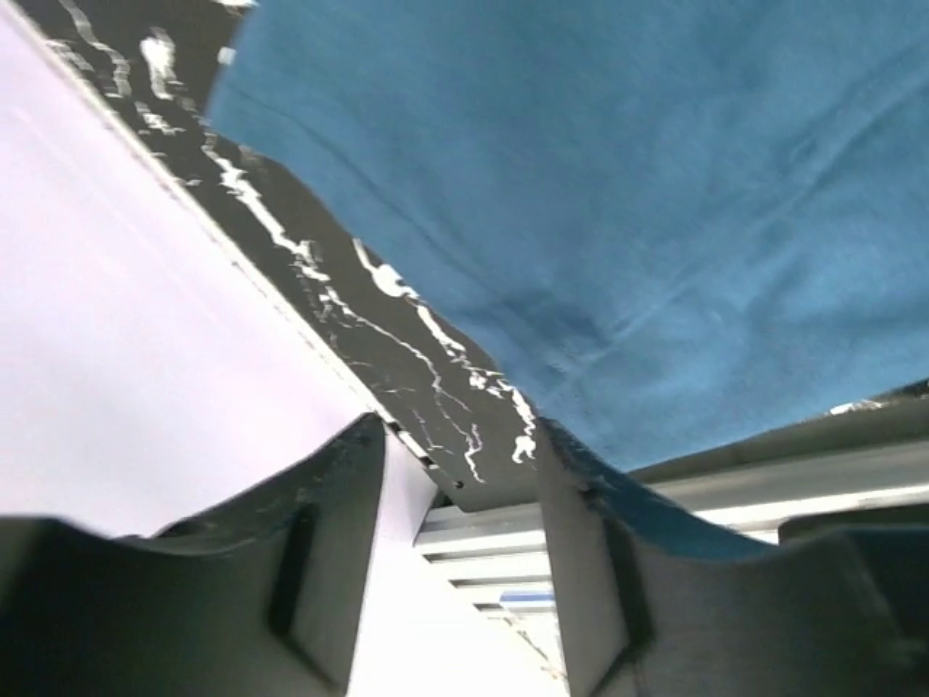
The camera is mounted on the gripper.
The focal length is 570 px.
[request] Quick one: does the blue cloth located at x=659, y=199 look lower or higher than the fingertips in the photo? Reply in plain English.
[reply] The blue cloth located at x=659, y=199 is higher in the photo.
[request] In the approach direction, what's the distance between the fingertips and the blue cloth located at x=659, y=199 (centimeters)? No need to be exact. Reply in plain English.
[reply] Looking down the gripper's axis, the fingertips are behind the blue cloth located at x=659, y=199 by 6 cm.
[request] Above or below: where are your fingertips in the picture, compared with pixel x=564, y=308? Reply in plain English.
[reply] The fingertips appear below pixel x=564, y=308 in the picture.
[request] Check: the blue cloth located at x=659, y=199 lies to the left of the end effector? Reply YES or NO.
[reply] NO
